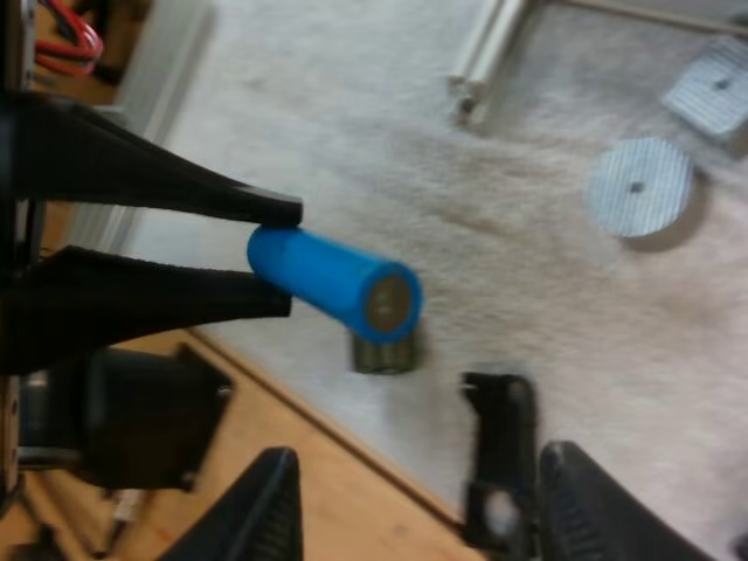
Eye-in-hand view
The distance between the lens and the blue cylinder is 15 centimetres.
